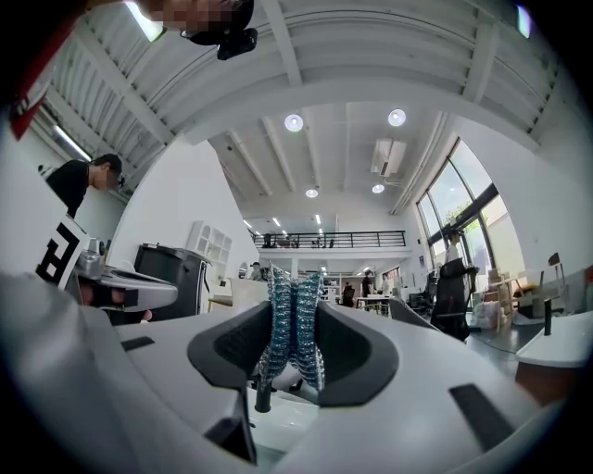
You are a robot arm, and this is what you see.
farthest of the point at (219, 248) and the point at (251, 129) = the point at (251, 129)
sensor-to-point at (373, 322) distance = 0.2 ft
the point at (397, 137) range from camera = 9.8 ft
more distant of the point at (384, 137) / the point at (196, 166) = the point at (384, 137)
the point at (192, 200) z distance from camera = 7.0 ft
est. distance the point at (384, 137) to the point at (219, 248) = 16.9 ft
